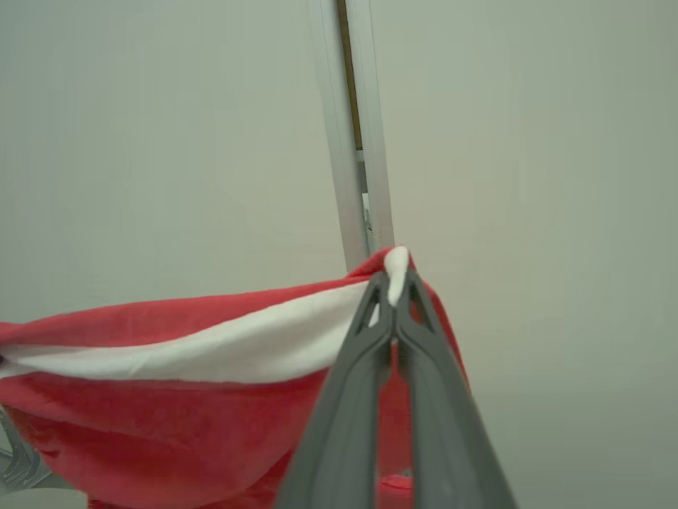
Tell me the distance from the viewpoint to the point at (582, 453). Measure in mm. Reply in plain English.
It's roughly 465 mm from the lens.

For this image, determine the depth of the point at (635, 441). Measure in mm. Reply in plain English.
Approximately 433 mm.

In this picture, how far from the camera is the point at (661, 406)? Measure in mm. Reply in plain English.
Estimated at 411 mm.

camera to the point at (662, 240) distance pls
Measure in mm. Reply in plain English.
Close to 370 mm.

What is the distance between the camera and the point at (542, 171)? Measure in mm. Reply in plain English.
Roughly 406 mm.

